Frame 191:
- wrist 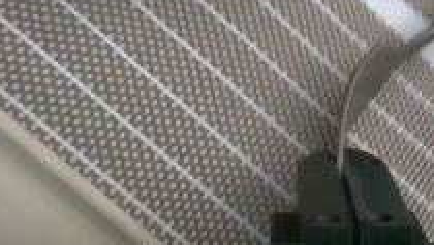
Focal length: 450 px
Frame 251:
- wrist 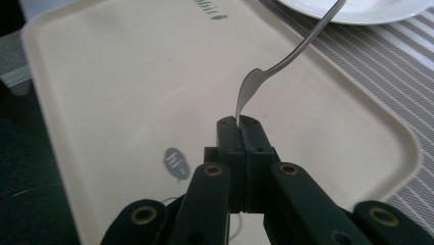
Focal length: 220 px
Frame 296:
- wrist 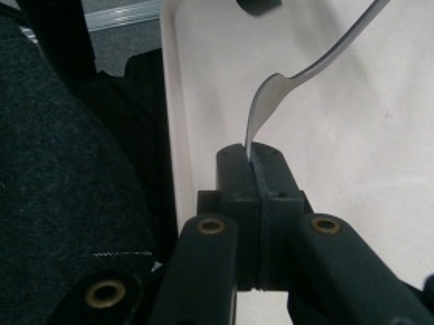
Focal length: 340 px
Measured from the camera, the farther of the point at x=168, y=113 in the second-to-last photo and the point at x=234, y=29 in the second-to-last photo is the point at x=234, y=29 in the second-to-last photo.
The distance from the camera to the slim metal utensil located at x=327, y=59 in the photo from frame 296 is 22 centimeters.
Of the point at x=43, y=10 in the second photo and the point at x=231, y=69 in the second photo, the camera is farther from the point at x=43, y=10 in the second photo.
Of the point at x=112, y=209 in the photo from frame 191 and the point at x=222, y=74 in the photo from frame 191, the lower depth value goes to the point at x=112, y=209 in the photo from frame 191.
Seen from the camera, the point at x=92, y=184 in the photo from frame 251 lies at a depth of 19 centimeters.
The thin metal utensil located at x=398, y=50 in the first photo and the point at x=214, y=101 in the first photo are 6 centimeters apart.
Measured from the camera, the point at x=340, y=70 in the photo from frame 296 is 22 centimeters away.
